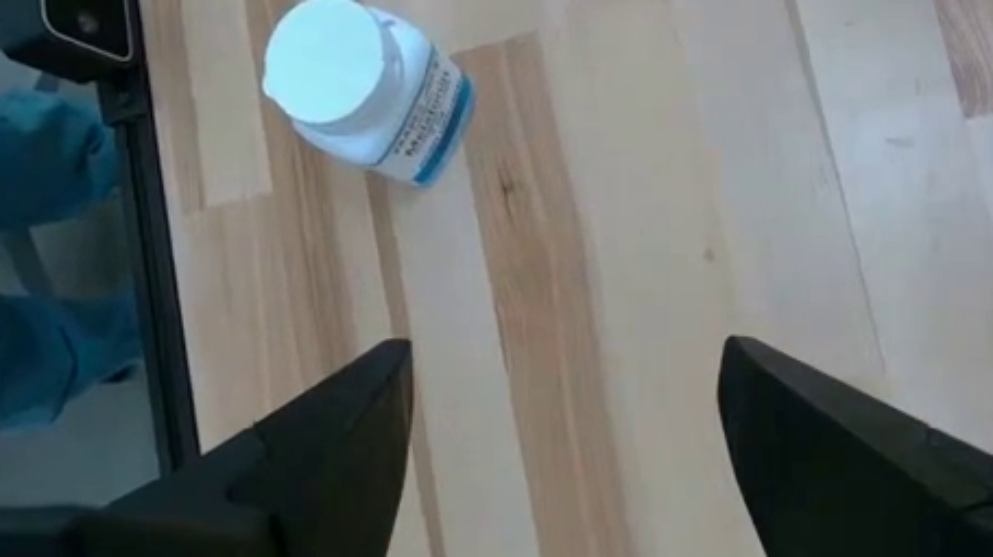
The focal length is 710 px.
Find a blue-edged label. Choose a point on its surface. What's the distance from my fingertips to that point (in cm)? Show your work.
Where the fingertips would meet: pixel (575, 372), depth ~ 10.9 cm
Blue-edged label: pixel (433, 119), depth ~ 25.1 cm
Forward = object depth - fingertip depth = 25.1 - 10.9 = 14.2 cm
Right of the fingertips ~ -3.7 cm
Down from the fingertips ~ -6.5 cm
Total distance = sqrt(forward**2 + right**2 + down**2) = sqrt(14.2**2 + (-3.7)**2 + (-6.5)**2) = 16.0 cm
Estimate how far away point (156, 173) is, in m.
0.319
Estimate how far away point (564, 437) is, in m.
0.270
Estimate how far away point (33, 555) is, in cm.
3.4
